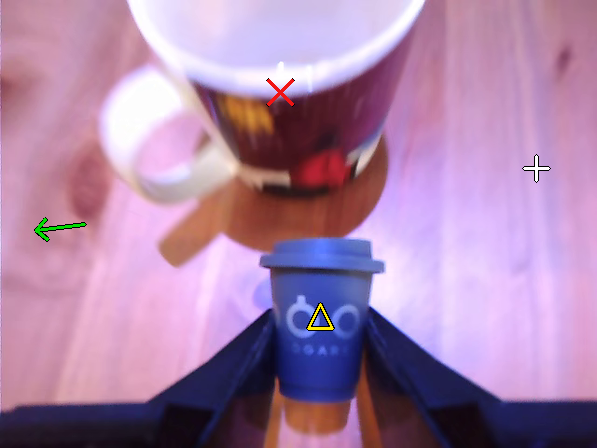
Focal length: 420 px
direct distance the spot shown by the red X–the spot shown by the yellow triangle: 56 mm
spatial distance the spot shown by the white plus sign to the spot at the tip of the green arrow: 212 mm
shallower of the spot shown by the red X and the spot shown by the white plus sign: the spot shown by the red X
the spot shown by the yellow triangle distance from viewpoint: 106 mm
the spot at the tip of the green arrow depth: 182 mm
